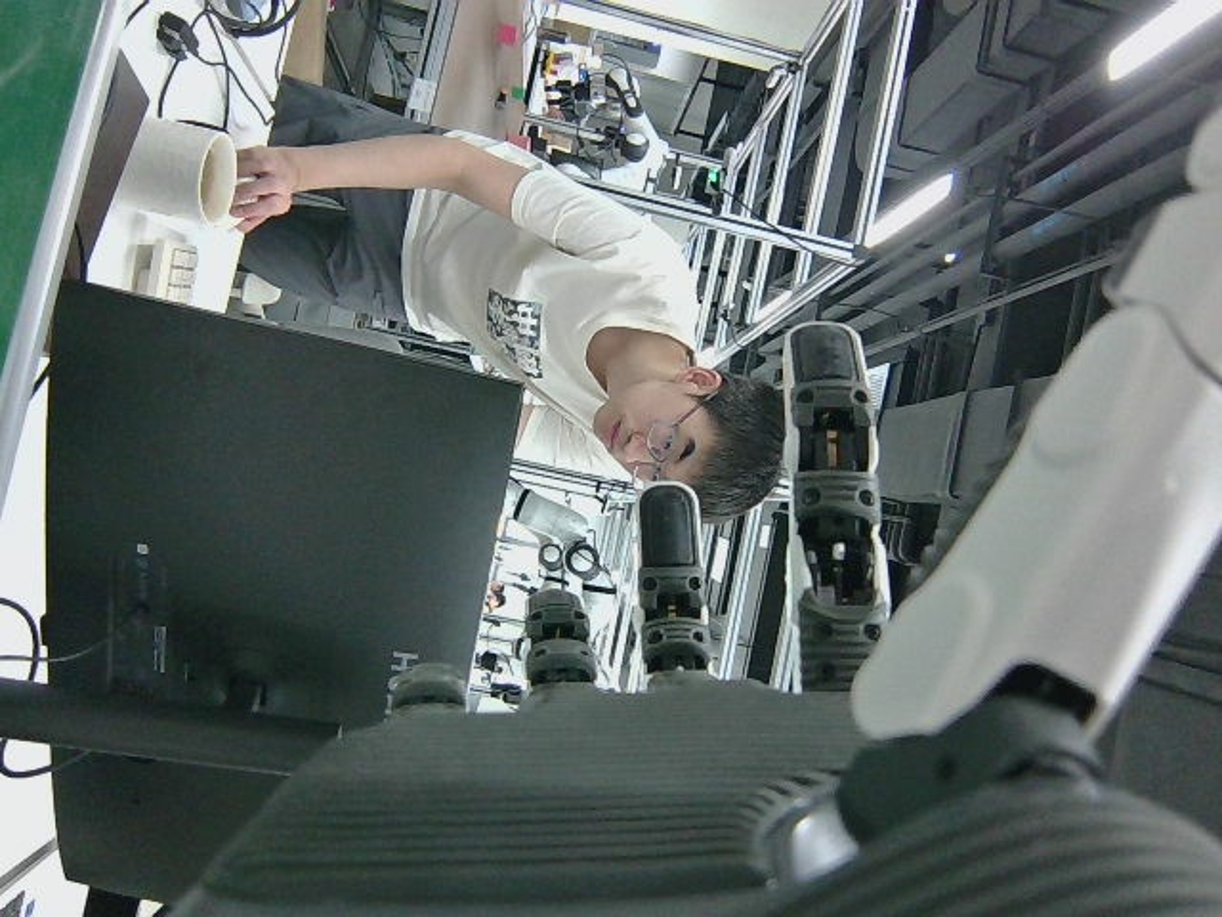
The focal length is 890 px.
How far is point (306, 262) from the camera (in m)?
1.500
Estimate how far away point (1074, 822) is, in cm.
6.9
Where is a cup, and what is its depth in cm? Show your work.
Pixel: (180, 172)
Opposite edges: (173, 217), (193, 125)
Apparent span = √((193 - 173)² + (217 - 125)²) = 94 px
Real span ≈ 8.3 cm
Distance from the camera = focal length · real span / apparent span = 890 · 8.3 / 94 = 78.6 cm
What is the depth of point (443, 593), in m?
0.647
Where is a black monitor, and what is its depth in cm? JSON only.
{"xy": [287, 491], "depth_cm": 61.7}
